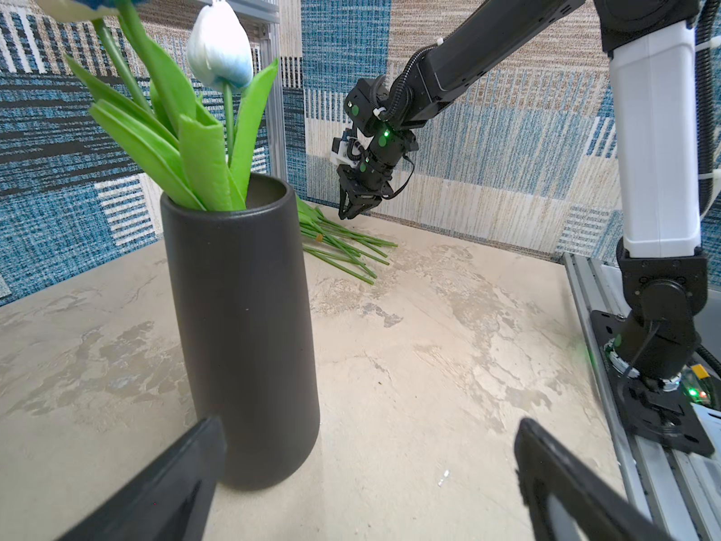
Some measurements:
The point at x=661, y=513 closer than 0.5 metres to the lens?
yes

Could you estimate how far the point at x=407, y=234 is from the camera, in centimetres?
66.2

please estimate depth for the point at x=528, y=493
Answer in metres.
0.091

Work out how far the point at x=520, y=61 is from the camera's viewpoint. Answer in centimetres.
52.5

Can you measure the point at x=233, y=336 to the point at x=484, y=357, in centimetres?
31.1

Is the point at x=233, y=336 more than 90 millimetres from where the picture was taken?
yes

